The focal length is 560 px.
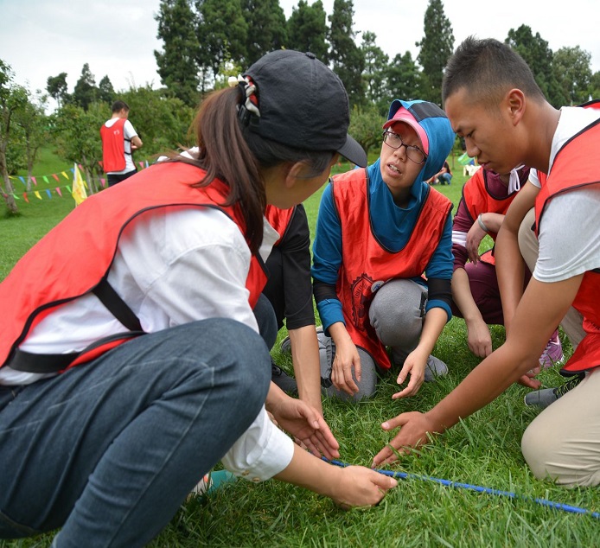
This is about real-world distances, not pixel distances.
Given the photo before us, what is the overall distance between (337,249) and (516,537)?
1447 millimetres

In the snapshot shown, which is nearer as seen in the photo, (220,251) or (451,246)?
(220,251)

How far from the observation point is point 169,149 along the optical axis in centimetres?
152

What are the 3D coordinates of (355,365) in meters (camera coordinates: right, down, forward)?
(0.21, 0.35, 2.16)

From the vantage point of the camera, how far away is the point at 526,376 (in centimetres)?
230

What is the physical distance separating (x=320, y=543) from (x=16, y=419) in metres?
0.82

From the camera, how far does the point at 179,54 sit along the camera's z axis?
41.9 meters

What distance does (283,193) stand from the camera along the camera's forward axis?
1495 millimetres

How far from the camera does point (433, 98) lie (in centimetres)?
4697

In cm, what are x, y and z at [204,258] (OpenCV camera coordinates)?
(-20, -3, 117)

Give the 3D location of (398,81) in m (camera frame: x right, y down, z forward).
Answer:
(8.65, -16.80, 49.06)

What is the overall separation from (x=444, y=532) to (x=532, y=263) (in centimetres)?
134

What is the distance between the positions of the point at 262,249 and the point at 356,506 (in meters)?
0.76

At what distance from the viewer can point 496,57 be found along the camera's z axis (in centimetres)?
187

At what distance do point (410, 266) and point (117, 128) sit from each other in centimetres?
758

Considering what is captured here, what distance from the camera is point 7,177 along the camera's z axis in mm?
16375

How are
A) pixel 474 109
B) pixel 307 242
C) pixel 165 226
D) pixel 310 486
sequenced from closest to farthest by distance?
pixel 165 226 → pixel 310 486 → pixel 474 109 → pixel 307 242

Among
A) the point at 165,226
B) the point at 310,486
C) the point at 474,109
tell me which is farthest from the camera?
the point at 474,109

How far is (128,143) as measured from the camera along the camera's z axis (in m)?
9.02

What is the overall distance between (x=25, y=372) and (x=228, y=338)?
425 millimetres

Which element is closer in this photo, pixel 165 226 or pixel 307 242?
pixel 165 226

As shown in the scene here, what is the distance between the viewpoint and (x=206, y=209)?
1.21 meters

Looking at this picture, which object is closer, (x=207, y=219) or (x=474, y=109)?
(x=207, y=219)
